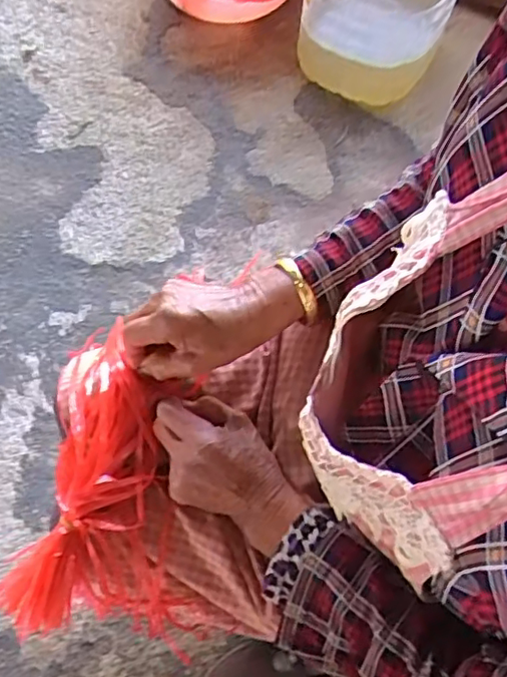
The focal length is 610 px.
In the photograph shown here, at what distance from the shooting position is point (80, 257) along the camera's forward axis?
1.031 m

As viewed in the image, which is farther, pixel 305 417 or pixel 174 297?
pixel 174 297

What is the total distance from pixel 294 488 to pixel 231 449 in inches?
2.51

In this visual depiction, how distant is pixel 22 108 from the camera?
44.22 inches

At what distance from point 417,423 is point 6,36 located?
118.9 centimetres

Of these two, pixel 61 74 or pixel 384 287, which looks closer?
pixel 384 287

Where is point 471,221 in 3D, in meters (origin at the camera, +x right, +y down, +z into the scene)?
(0.104, -0.056, 0.300)

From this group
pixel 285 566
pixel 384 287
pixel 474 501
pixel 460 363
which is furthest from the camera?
pixel 285 566

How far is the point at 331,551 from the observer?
1.496ft

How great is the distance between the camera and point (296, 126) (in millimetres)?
1145

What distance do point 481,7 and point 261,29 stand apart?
0.407 metres

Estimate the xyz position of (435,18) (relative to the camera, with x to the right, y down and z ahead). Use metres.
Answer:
(0.288, -0.509, 1.006)

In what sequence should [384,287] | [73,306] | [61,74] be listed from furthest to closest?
[61,74]
[73,306]
[384,287]

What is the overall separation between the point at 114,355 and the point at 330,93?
0.822m

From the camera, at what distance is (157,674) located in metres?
0.809

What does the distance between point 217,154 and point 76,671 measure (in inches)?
34.07

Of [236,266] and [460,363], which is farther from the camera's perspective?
[236,266]

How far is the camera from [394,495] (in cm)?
32.9

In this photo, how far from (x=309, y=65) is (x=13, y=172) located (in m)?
0.567

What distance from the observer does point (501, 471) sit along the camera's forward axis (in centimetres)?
25.5

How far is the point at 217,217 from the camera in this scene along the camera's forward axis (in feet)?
3.492

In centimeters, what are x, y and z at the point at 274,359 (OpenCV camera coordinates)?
(1.8, 1.9, 53.8)

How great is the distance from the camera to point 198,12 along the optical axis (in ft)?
3.906
